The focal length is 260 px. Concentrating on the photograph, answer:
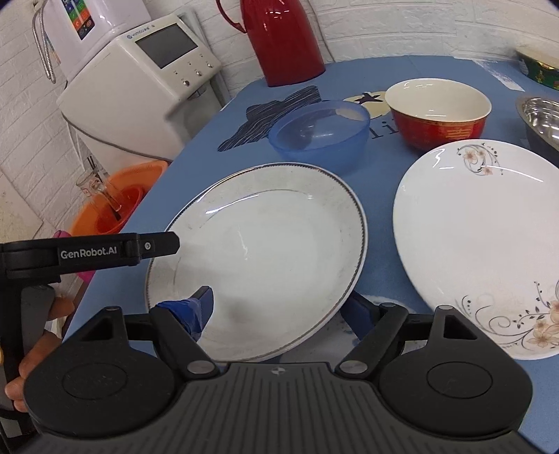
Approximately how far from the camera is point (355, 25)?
1.434 ft

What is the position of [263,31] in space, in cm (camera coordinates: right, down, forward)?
(-3.2, -39.4, 41.7)

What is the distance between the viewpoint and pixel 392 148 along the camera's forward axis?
24.7 cm

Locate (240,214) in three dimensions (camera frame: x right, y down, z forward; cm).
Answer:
(-3.0, -1.0, 19.9)

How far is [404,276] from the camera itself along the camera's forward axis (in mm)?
159

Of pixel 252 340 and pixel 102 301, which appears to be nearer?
pixel 252 340

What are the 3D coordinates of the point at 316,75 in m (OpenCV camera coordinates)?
(0.078, -0.317, 0.476)

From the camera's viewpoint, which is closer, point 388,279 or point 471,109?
point 388,279

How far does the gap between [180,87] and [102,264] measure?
19.13 inches

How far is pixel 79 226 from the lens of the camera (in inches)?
23.16

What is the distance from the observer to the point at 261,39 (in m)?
0.43

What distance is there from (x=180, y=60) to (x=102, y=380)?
628 millimetres

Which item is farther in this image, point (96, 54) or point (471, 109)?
point (96, 54)

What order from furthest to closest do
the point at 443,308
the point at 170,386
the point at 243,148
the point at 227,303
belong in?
the point at 243,148, the point at 227,303, the point at 443,308, the point at 170,386

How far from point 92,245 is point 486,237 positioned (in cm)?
25.4

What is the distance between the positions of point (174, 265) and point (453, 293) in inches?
7.37

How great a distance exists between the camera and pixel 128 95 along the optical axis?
0.46 meters

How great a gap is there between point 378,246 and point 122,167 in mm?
768

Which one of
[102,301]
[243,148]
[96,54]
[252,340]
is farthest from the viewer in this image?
[96,54]

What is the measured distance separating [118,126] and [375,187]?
638 millimetres

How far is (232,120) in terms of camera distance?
1.441 feet

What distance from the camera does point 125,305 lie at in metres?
0.23

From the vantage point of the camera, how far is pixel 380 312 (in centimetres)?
9.4
